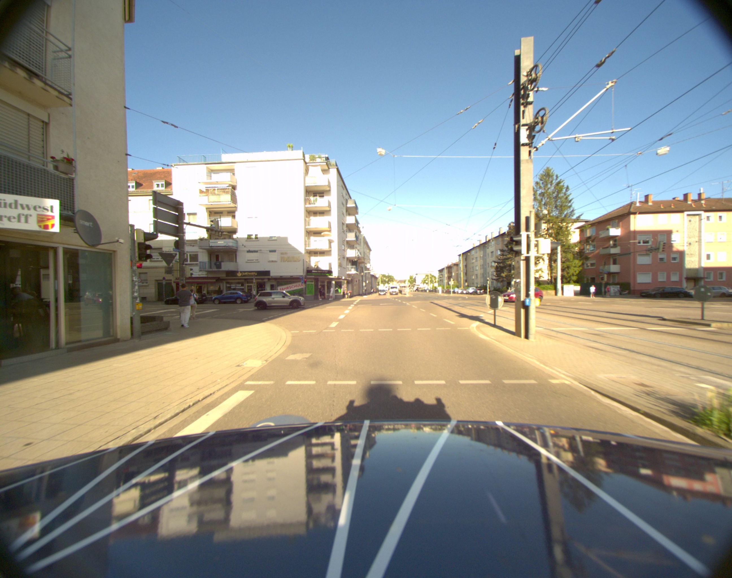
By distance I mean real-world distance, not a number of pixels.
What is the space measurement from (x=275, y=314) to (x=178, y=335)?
7.67m

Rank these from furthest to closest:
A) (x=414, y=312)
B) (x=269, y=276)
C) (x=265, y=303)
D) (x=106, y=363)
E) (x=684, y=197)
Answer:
(x=684, y=197) > (x=269, y=276) > (x=265, y=303) > (x=414, y=312) > (x=106, y=363)

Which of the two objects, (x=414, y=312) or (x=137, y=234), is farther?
(x=414, y=312)

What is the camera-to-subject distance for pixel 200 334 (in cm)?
958

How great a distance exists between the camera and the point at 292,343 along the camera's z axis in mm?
8144

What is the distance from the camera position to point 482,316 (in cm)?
1398

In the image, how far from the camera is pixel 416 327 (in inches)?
409

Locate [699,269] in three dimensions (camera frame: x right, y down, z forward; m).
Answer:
(47.50, -3.16, 36.71)

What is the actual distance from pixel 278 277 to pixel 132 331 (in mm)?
26488

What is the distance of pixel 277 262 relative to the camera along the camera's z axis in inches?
1304

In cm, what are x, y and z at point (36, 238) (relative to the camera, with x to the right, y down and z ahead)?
(-610, -98, 474)

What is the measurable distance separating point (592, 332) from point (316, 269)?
29.0 m

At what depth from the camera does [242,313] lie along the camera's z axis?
18135mm

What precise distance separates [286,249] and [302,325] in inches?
917

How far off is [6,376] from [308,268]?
2948 centimetres

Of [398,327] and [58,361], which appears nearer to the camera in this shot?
[58,361]

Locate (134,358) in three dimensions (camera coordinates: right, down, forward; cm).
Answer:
(-565, 162, 625)

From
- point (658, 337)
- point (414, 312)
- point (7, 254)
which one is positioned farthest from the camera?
point (414, 312)

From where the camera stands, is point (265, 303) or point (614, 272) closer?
point (265, 303)

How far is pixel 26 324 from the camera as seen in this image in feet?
29.0

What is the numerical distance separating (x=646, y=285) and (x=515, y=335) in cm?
4726

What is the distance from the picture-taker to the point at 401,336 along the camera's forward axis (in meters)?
8.61

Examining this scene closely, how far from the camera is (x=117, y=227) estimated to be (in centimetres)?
740
